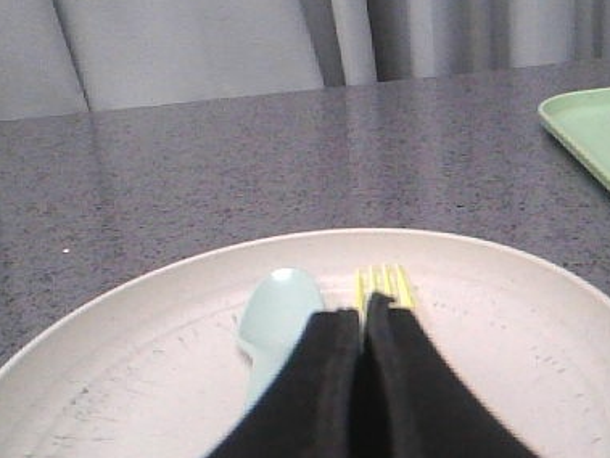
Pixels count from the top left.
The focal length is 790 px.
**Question:** Which is closer: the point at (x=321, y=413), the pale blue spoon seen at (x=277, y=310)?
**Answer:** The point at (x=321, y=413).

**Question:** I need to know which of the point at (x=461, y=198) and the point at (x=251, y=349) is farther from the camera.
**Answer:** The point at (x=461, y=198).

**Question:** Depth to the point at (x=559, y=240), please.
**Answer:** Approx. 348mm.

**Question:** How distant is the pale blue spoon seen at (x=277, y=310) from the point at (x=461, y=198)?
**Answer:** Approx. 145mm.

**Question:** Please tell me the depth of the point at (x=280, y=203) as seen from the camera.
**Answer:** Approx. 432mm.

**Question:** The point at (x=272, y=240) is how far from the camera?
**Answer:** Approx. 323mm.

**Question:** Find the depth of the point at (x=251, y=15).
**Answer:** Approx. 618mm.

